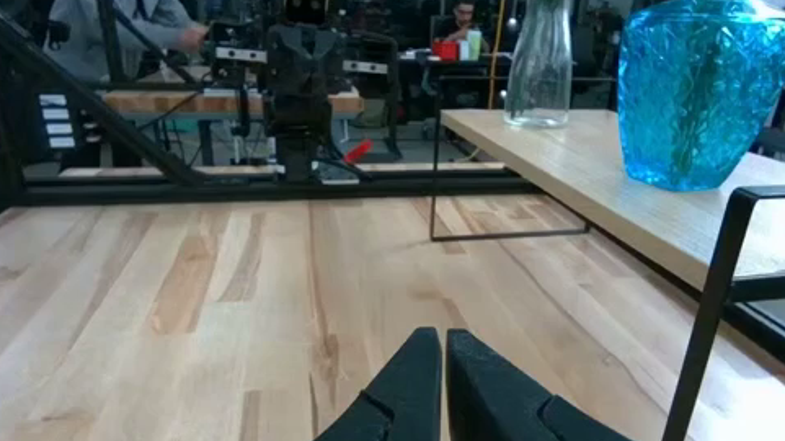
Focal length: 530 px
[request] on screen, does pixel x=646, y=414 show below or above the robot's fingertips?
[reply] below
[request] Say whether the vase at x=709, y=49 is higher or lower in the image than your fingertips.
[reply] higher
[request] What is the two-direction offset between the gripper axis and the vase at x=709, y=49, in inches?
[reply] right 5.7 inches, up 2.5 inches
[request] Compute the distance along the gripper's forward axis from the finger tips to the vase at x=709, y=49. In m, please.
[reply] 0.193 metres
